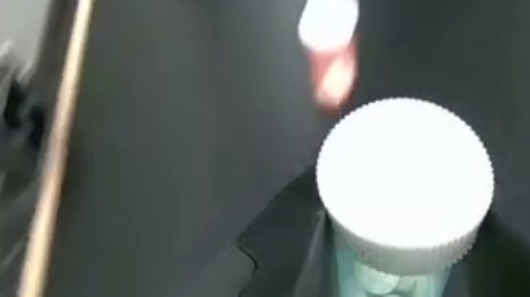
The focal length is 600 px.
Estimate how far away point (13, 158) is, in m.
0.299
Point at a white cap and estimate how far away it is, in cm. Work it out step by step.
Location: (404, 167)
Edges: (368, 105), (448, 264)
Size in pixels = sqrt((448 - 368)^2 + (264 - 105)^2) = 178 px
Physical size ≈ 2.8 cm
Distance from the camera = focal length * physical size / size in pixels = 600 * 2.8 / 178 = 9.4 cm
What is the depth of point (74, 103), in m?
0.350
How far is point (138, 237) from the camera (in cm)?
30.4
